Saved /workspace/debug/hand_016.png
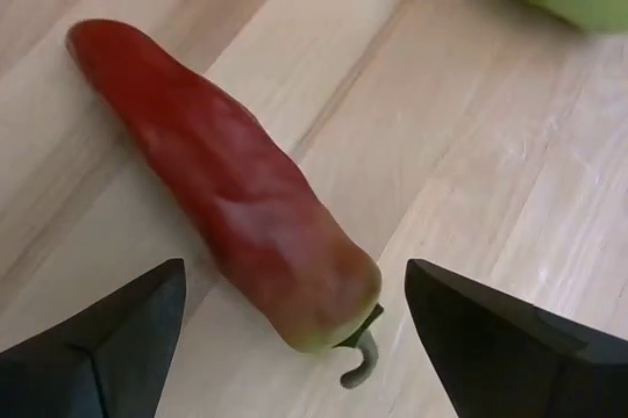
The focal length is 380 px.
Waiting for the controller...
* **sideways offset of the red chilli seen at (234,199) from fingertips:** 18 mm left.
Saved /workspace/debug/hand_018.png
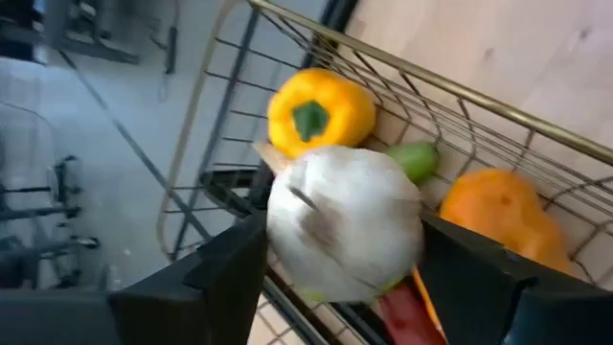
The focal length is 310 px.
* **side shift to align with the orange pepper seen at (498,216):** 96 mm right.
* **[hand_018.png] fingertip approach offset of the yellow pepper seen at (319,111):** 129 mm.
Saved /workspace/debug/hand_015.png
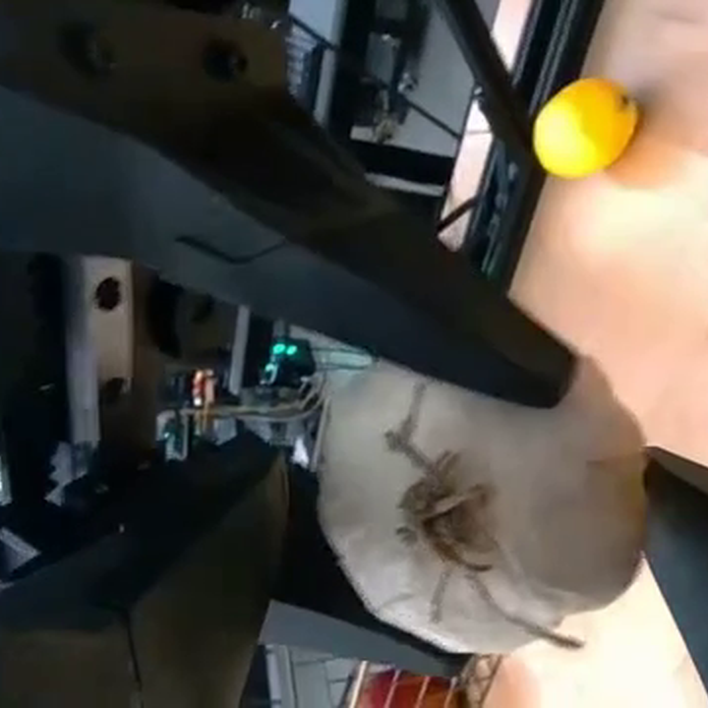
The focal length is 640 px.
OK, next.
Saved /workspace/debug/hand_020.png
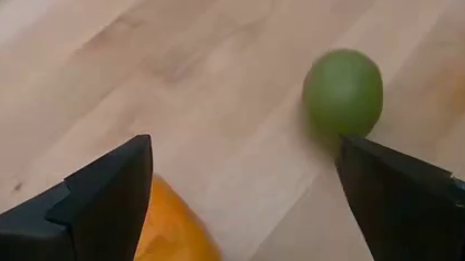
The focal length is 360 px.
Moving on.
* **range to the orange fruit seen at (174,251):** 150 mm.
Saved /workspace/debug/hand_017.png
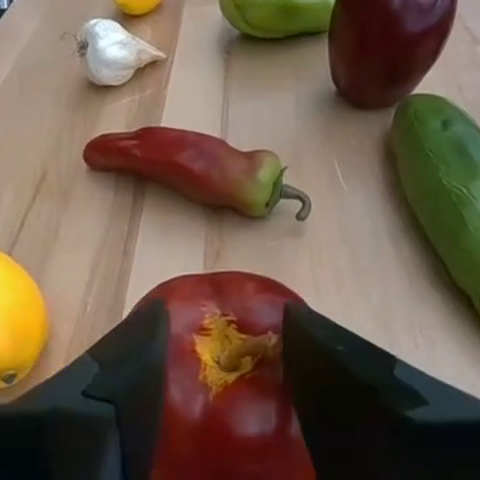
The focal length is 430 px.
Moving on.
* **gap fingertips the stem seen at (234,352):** 11 mm.
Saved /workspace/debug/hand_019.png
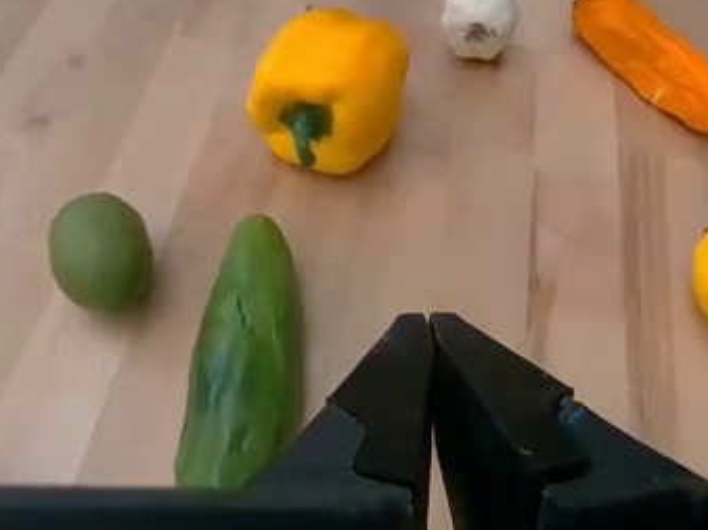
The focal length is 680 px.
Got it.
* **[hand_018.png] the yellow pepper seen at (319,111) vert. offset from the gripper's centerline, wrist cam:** 23 mm up.
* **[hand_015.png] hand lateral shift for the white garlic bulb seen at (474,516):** 2 mm left.
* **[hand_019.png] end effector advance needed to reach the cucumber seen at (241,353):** 146 mm.
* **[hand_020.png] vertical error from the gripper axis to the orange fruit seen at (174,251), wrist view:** 59 mm down.
